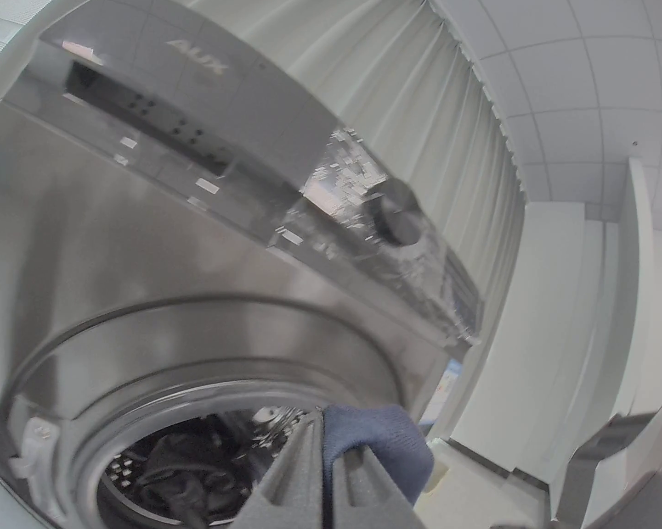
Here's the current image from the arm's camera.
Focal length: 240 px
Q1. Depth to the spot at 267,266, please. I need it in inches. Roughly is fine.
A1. ~6 inches

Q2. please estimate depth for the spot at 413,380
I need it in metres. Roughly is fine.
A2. ~0.27 metres

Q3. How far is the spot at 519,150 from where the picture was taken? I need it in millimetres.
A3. ~1902 millimetres

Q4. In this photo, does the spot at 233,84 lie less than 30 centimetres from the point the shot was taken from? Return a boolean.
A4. true

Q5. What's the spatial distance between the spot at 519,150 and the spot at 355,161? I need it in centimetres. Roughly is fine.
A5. ~275 centimetres

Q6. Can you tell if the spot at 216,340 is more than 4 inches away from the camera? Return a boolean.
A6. true

